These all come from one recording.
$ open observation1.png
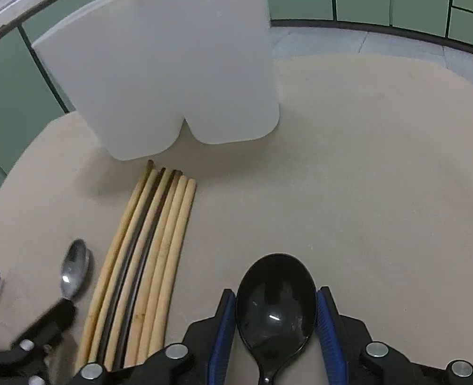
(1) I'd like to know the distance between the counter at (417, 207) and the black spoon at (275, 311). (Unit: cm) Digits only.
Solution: 9.8
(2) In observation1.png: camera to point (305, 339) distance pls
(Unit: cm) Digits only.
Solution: 9.9
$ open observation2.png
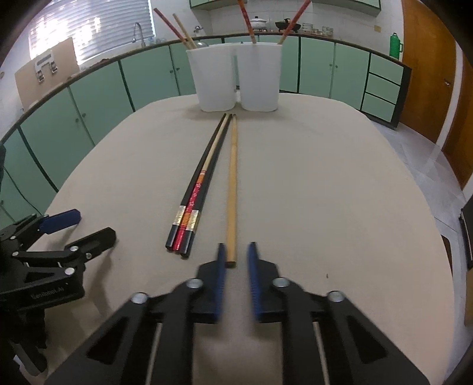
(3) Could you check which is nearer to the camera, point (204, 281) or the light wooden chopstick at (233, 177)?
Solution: point (204, 281)
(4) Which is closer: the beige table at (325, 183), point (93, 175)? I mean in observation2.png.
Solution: beige table at (325, 183)
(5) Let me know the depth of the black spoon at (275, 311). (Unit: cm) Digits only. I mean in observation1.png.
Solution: 10.3
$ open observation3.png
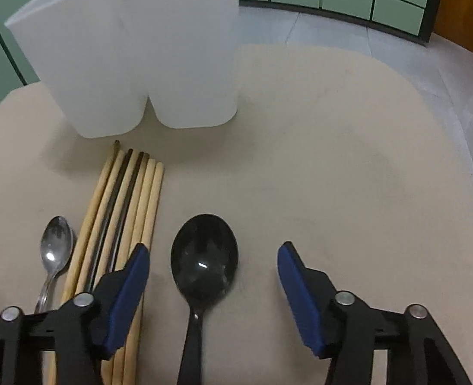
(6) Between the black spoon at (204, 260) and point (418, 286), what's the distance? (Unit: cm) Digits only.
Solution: 12.8
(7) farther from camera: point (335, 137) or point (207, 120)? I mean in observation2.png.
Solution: point (207, 120)
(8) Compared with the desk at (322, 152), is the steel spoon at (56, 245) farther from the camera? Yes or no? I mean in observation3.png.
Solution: no
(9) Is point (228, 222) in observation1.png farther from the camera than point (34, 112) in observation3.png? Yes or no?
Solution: no
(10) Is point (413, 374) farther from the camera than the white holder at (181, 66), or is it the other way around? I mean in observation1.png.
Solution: white holder at (181, 66)
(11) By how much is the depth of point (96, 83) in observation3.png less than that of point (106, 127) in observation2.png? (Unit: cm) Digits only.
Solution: 86.8
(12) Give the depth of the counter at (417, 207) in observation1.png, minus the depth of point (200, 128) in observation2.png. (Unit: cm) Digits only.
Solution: -11.9
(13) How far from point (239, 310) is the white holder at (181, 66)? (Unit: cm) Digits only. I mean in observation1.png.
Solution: 13.2
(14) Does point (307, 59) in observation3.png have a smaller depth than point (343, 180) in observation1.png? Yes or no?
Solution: no
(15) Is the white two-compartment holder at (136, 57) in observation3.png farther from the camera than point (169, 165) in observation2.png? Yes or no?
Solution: no
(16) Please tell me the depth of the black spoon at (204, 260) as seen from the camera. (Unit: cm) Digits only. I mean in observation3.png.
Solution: 12.6
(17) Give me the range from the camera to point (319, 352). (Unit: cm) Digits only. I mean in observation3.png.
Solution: 6.7
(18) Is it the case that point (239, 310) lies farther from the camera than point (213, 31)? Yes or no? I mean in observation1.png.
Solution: no
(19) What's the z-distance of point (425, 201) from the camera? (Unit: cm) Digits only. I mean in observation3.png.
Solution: 15.5
